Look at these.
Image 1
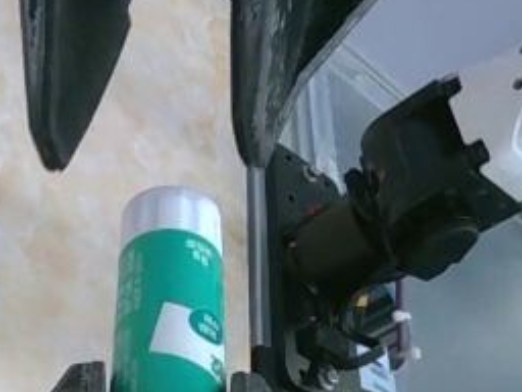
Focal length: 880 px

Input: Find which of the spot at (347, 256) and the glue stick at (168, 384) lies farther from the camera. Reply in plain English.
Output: Looks like the spot at (347, 256).
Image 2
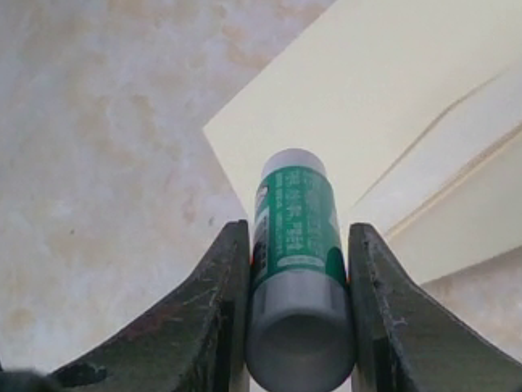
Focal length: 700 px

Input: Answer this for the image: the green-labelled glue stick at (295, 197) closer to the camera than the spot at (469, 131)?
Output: yes
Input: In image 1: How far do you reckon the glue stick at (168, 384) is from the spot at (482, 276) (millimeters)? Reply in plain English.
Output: Roughly 710 millimetres.
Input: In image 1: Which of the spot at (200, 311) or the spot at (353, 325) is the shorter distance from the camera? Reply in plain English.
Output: The spot at (200, 311) is closer.
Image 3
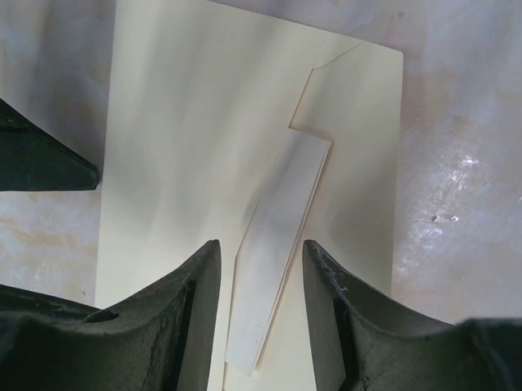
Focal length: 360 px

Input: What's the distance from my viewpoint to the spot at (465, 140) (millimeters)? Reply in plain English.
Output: It's about 134 millimetres away.
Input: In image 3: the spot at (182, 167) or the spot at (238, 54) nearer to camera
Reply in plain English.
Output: It's the spot at (238, 54).
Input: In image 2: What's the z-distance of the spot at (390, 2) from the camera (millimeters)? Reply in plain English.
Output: It's 315 millimetres away.
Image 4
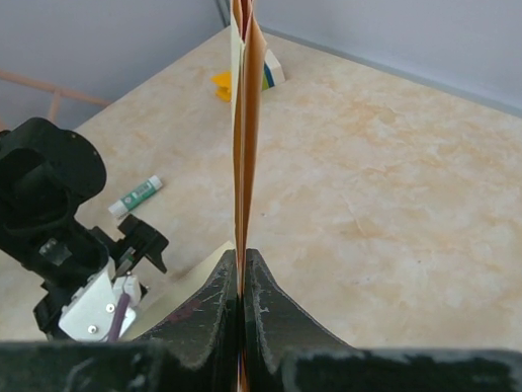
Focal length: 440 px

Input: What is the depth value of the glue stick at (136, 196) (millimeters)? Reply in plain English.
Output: It's about 608 millimetres away.
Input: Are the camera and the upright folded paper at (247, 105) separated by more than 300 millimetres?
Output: no
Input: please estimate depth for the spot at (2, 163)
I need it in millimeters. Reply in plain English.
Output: I'd say 312 millimetres.
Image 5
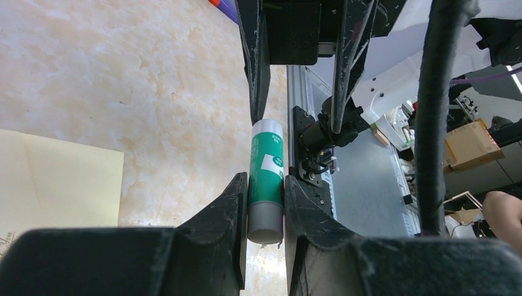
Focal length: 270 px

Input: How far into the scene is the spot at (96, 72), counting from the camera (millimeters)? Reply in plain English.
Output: Depth: 332 millimetres.
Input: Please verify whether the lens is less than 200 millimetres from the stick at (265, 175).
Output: yes
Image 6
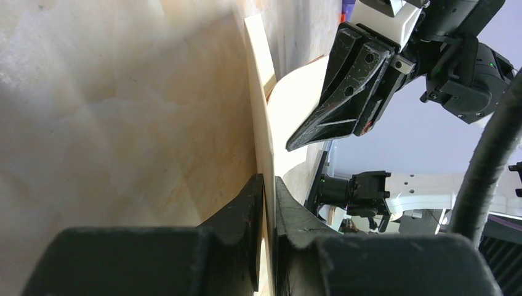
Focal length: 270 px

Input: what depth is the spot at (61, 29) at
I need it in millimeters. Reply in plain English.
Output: That's 74 millimetres.
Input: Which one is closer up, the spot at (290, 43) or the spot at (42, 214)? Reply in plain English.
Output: The spot at (42, 214), by the look of it.
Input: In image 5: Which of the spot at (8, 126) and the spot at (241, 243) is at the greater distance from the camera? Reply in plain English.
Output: The spot at (8, 126) is further away.
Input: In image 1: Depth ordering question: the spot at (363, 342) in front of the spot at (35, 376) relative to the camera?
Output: no
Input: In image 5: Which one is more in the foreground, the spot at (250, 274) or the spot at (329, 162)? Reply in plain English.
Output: Closer: the spot at (250, 274)
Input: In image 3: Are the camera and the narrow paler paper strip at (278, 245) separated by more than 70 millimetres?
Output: yes
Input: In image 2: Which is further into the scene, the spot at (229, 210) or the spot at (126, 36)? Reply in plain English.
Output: The spot at (126, 36) is further away.
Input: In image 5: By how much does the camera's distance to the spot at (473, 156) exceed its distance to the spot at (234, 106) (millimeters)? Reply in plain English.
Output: by 2983 millimetres
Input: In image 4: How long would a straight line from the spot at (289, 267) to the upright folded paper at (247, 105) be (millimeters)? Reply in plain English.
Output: It comes to 384 millimetres.
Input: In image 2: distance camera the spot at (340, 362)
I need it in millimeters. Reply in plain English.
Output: I'd say 118 millimetres.
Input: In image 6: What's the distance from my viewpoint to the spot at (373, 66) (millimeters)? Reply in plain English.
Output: 228 millimetres from the camera.
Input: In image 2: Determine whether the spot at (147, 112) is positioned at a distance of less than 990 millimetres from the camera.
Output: yes
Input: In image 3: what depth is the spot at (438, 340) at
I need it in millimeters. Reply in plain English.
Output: Looks like 38 millimetres.
